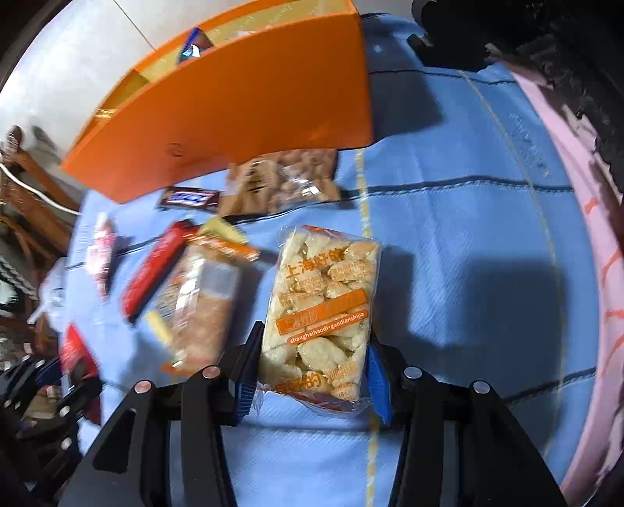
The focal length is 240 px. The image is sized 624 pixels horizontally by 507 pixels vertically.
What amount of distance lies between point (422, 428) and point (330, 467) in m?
0.117

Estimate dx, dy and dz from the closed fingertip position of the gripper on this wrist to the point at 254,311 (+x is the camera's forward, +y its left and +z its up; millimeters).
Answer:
(31, 41, 5)

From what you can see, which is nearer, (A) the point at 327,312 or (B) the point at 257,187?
(A) the point at 327,312

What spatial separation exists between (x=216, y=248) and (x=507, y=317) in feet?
0.674

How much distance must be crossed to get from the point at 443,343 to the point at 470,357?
0.023 m

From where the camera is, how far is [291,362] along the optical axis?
0.093 meters

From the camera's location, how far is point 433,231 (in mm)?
146

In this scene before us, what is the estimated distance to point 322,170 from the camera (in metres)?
0.165

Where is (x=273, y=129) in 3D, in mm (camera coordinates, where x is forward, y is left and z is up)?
(156, 29, 101)

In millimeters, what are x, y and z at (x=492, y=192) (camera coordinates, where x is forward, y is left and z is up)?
(141, -139, 57)

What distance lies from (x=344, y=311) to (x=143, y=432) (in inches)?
3.41

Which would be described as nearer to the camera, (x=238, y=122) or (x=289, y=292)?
(x=289, y=292)

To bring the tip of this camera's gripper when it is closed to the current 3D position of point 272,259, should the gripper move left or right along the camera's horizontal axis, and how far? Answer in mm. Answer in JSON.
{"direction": "left", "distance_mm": 30}

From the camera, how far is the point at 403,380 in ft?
0.227

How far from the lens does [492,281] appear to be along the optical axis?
0.128 metres

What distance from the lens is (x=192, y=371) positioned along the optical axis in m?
0.143

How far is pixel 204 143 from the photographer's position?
0.164 m

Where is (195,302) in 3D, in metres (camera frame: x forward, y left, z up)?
(0.144, 0.078, -0.024)

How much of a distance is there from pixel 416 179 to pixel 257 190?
0.117 meters

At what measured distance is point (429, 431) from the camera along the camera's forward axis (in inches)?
1.84

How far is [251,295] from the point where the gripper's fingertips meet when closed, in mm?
59

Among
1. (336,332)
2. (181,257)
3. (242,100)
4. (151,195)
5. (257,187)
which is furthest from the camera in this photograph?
(151,195)

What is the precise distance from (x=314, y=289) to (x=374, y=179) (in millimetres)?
107

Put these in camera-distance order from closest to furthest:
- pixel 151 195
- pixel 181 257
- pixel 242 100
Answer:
pixel 242 100 → pixel 181 257 → pixel 151 195

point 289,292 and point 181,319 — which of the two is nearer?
point 289,292

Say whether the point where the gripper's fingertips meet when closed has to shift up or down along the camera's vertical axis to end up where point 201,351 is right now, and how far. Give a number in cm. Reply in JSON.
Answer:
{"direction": "down", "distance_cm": 2.1}

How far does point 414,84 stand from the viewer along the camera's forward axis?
0.185 meters
